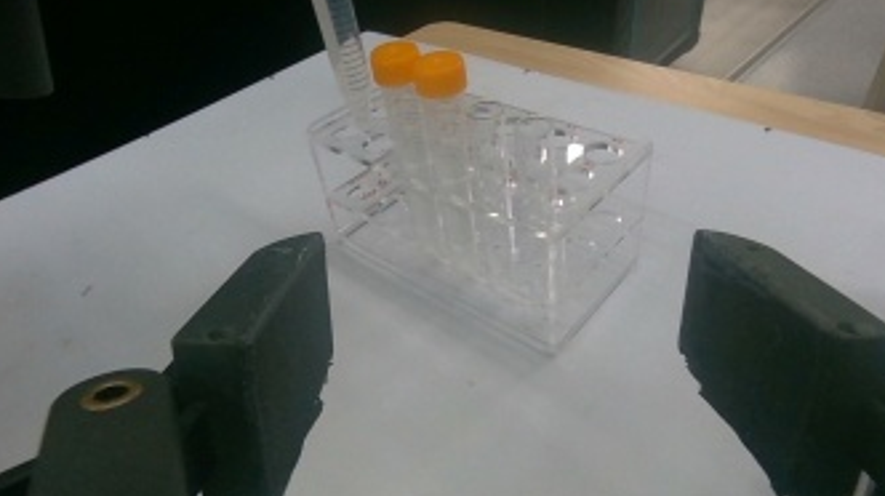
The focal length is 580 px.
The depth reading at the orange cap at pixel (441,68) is 22.3 cm.
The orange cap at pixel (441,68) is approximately 2.0 cm in width.
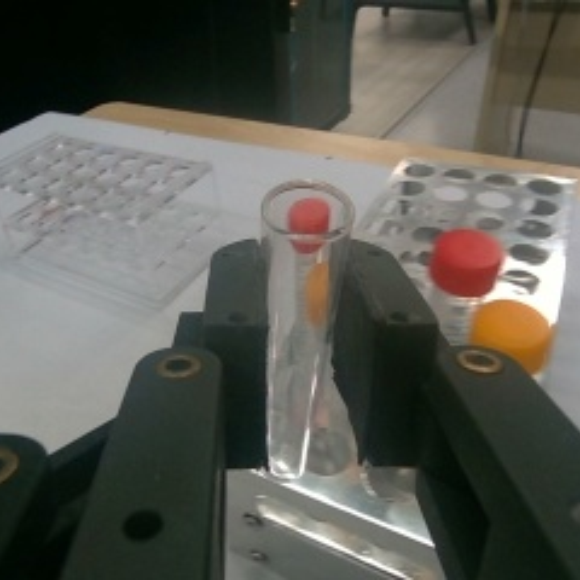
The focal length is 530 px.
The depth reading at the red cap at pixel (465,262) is 15.4 cm.
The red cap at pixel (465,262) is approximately 2.0 cm in width.
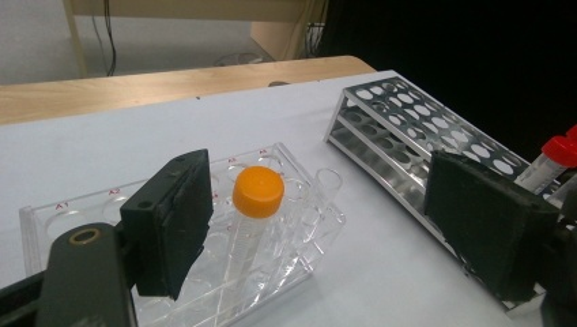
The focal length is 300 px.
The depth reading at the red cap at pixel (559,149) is 19.1 cm.
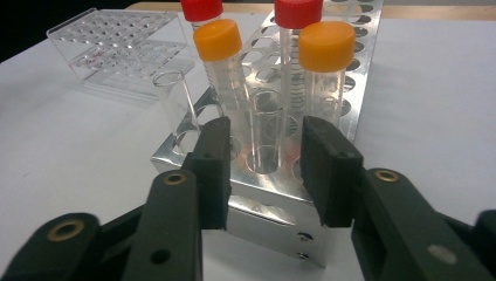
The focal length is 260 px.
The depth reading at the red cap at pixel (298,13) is 10.6 cm.
